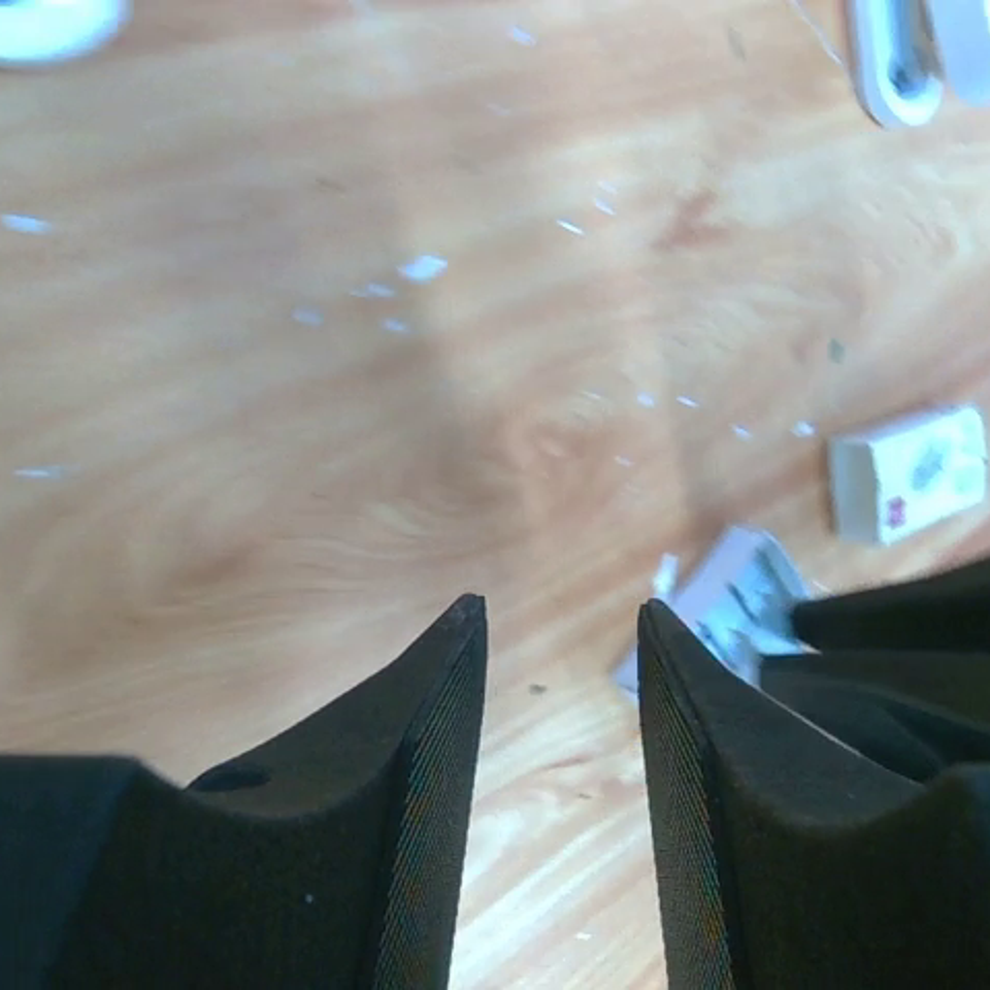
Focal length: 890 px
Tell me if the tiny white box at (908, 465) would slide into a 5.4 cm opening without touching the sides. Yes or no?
Yes.
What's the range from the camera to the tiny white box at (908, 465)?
Approx. 25.9 cm.
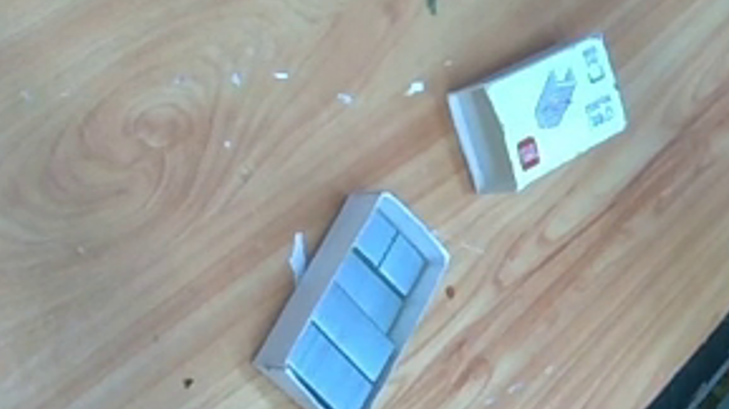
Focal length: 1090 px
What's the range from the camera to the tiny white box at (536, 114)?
Approx. 30.7 cm.
